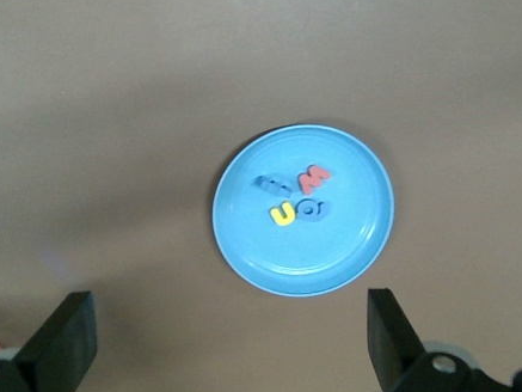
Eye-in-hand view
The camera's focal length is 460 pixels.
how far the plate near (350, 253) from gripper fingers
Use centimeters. 39.2 cm
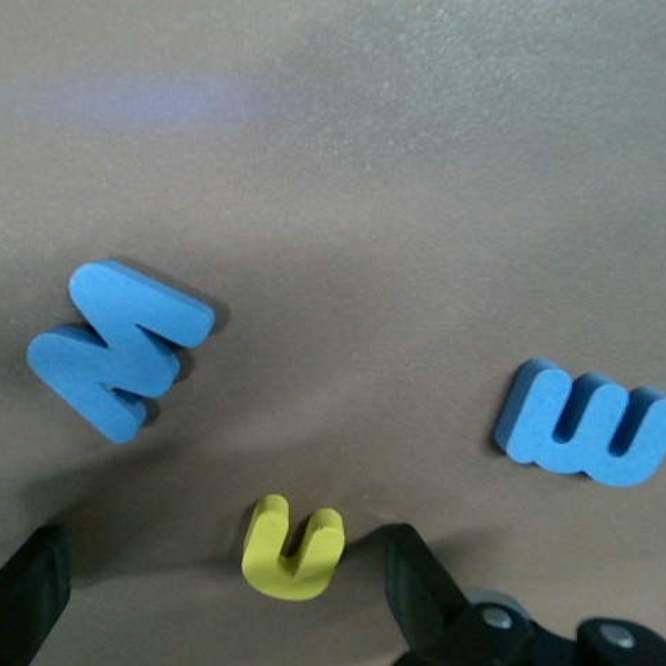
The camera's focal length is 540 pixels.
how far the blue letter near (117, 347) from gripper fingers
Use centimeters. 7.5 cm
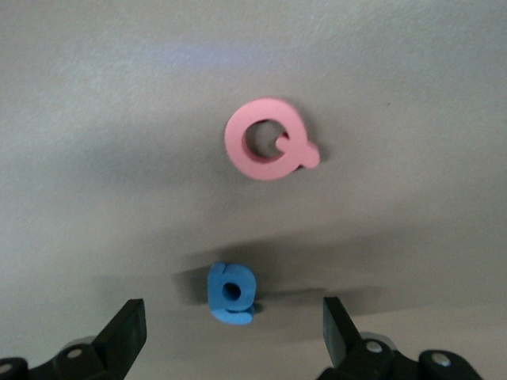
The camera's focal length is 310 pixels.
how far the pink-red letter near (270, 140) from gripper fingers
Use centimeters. 9.0 cm
